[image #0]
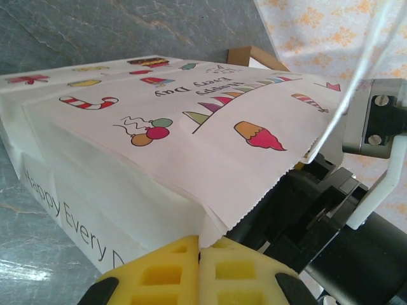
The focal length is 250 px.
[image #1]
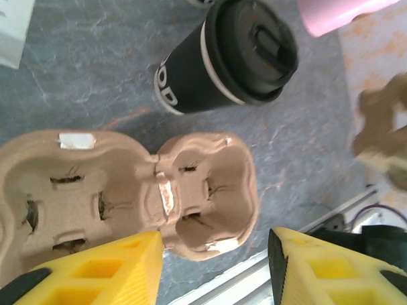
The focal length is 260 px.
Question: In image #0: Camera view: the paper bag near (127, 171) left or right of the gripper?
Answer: Easy: left.

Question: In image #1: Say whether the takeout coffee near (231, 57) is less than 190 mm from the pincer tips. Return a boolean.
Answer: true

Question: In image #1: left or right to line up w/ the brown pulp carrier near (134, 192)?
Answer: Left, no doubt.

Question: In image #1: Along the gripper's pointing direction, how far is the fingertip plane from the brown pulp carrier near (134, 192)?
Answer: Estimated 88 mm.

